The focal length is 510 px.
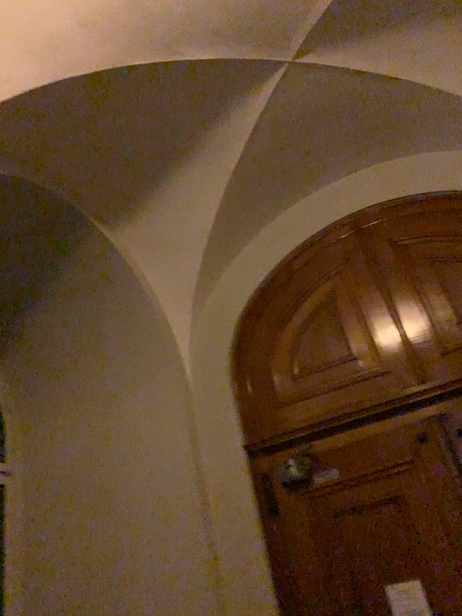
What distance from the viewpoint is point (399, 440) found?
3184 mm

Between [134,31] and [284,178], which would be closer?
[134,31]

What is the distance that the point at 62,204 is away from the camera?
11.6ft

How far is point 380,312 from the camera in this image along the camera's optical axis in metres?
3.77

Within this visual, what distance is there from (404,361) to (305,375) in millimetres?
714

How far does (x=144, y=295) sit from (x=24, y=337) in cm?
104

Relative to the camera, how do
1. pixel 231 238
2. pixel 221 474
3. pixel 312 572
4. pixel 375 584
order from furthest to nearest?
1. pixel 231 238
2. pixel 221 474
3. pixel 312 572
4. pixel 375 584

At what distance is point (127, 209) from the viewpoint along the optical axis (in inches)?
153

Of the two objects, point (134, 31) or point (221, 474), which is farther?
point (221, 474)

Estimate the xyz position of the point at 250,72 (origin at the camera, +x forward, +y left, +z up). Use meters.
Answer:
(3.23, -0.13, 1.45)

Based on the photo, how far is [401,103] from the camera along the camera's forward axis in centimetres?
357

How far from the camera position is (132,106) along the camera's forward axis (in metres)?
3.15

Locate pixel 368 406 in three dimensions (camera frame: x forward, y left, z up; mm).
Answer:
(3543, -957, -727)

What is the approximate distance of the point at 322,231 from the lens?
4203 millimetres

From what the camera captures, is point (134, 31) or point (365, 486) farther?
point (365, 486)

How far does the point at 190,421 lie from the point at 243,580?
1.13 m

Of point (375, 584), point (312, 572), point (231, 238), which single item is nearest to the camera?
point (375, 584)

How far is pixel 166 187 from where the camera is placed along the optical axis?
3.81m

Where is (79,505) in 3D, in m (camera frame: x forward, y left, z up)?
(3.75, 1.10, -1.49)

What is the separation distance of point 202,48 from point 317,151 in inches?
51.8

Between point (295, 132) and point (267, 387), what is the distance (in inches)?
75.0

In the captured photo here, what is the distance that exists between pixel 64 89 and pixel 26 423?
2.65 metres

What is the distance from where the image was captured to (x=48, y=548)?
3672 millimetres
